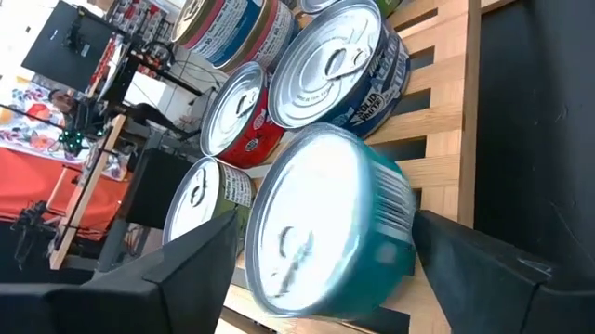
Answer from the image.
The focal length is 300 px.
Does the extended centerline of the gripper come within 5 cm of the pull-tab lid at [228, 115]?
nope

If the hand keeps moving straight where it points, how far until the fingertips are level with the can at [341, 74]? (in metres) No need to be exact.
Counting only the direction the gripper points, the can at [341, 74] is ahead of the jaw tips by 0.07 m.

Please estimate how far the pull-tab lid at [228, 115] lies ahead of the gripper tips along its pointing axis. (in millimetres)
The forward distance from the fingertips along the gripper's axis to the pull-tab lid at [228, 115] is 155 mm.

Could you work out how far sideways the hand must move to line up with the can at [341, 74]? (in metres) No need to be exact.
The TCP must translate sideways to align with the can at [341, 74], by 0.01 m to the right.

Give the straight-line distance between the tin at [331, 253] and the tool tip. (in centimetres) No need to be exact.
Straight-line range from the fingertips to the tin at [331, 253]: 1 cm.

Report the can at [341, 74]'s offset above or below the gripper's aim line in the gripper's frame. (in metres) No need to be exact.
For the arm to point straight at the can at [341, 74], its up/down shift in the tool frame is 0.05 m up.

